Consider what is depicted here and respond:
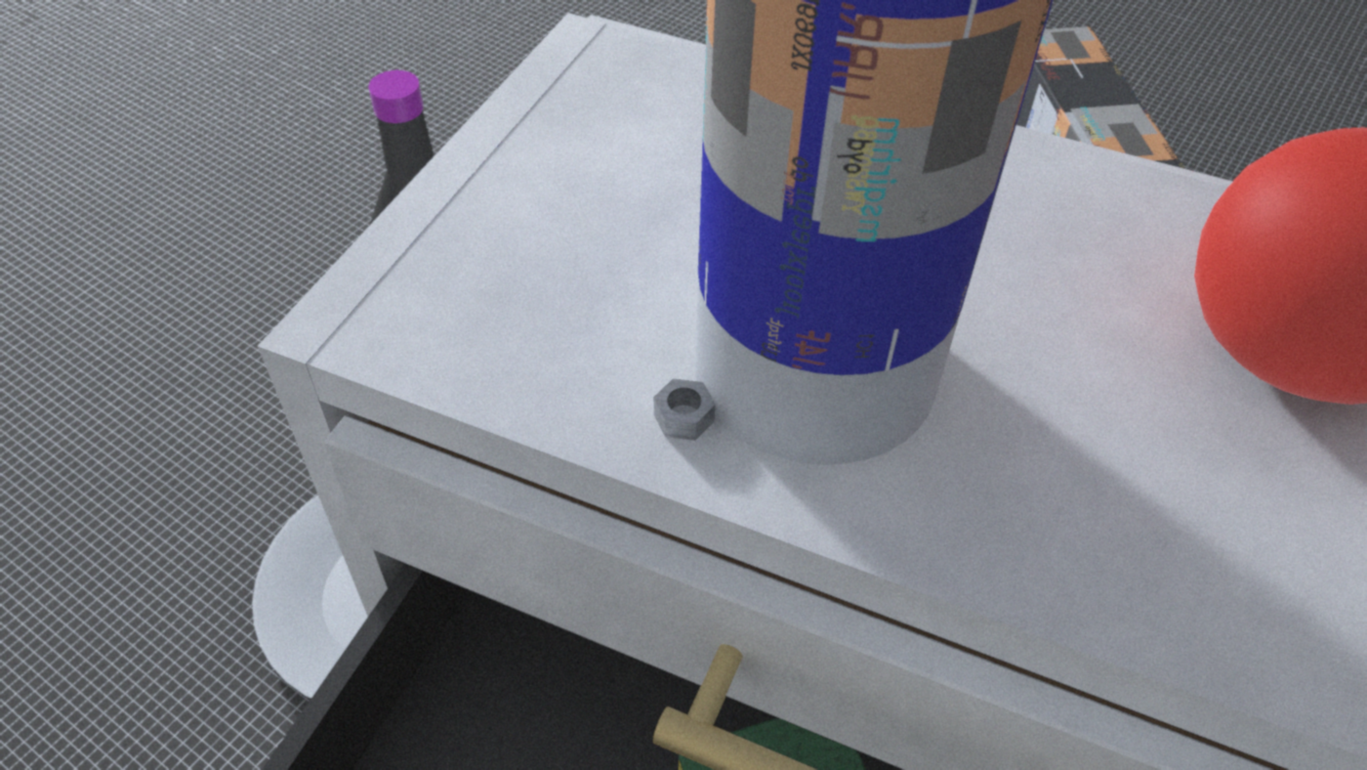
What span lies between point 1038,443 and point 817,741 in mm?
148

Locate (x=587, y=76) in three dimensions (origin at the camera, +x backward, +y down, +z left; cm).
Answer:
(-45.0, -12.4, 3.9)

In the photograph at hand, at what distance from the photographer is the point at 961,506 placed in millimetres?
317

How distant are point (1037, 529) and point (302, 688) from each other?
21.82 inches

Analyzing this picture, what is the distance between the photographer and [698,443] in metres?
0.331

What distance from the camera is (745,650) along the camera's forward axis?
0.338 m

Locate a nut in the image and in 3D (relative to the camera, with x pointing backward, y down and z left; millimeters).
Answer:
(683,397), at (-337, 4, 0)

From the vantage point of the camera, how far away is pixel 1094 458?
329mm

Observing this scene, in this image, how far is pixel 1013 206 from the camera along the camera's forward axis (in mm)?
402

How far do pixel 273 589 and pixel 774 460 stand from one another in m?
0.552

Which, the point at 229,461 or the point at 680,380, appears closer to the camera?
the point at 680,380

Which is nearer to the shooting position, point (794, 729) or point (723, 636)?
point (723, 636)

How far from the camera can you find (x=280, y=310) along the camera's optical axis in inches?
37.99

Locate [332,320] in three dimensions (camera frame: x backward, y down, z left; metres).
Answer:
(-0.360, -0.021, 0.113)

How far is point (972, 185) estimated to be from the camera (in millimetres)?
257

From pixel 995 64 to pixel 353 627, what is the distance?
2.140 ft

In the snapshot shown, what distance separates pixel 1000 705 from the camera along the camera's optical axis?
30.1 cm

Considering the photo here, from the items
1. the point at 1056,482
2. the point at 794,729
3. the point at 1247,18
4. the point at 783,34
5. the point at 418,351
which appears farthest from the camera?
the point at 1247,18
